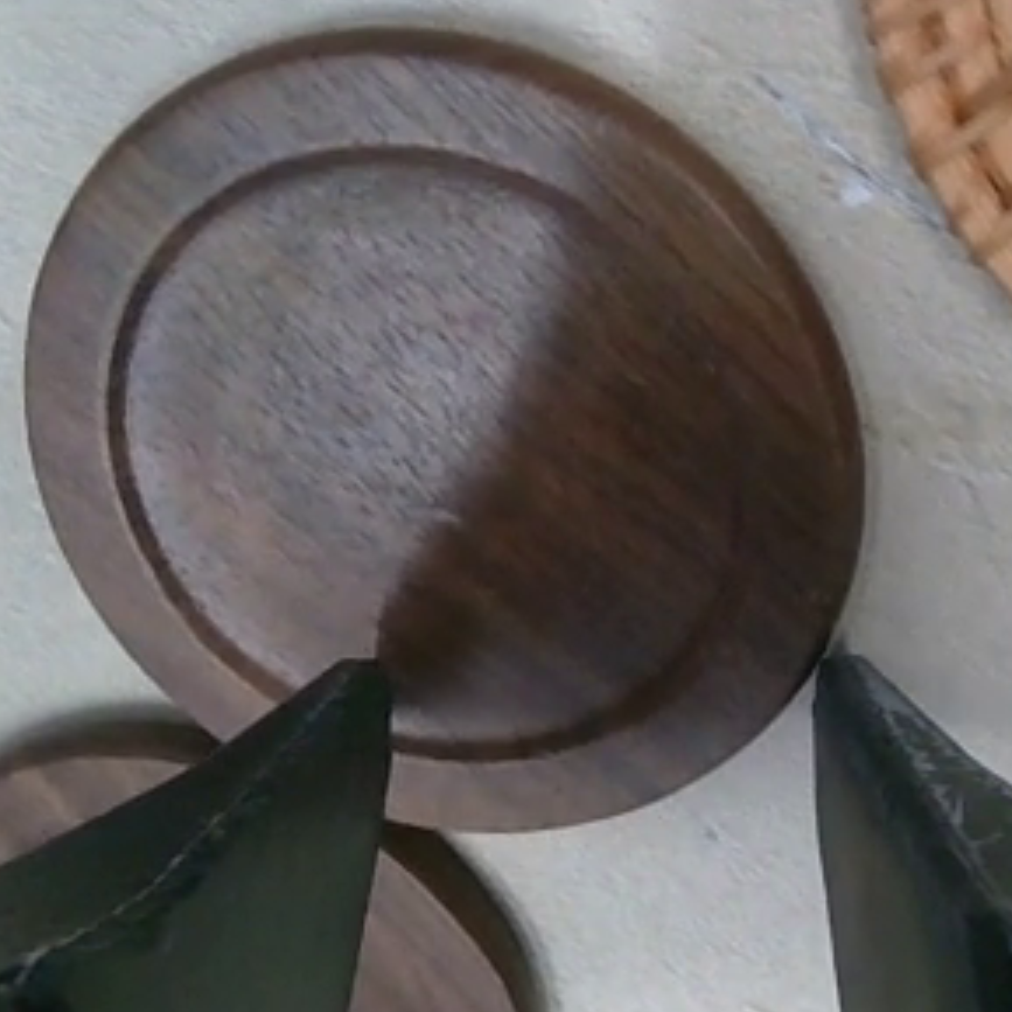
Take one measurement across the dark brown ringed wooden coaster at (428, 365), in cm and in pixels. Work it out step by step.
Physical size ≈ 8.8 cm
Edges: (57, 242), (839, 610)
Size in the image = √((839 − 57)² + (610 − 242)²) = 864 px
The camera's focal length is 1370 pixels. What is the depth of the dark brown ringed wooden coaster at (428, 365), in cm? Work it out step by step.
Depth = focal length × physical size / size in the image = 1370 × 8.8 / 864 = 14.0 cm
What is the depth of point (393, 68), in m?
0.12
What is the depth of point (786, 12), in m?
0.12
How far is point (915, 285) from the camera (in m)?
0.13
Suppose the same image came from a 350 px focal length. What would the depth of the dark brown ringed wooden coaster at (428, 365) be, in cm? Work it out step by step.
Depth = focal length × physical size / size in the image = 350 × 8.8 / 864 = 3.6 cm
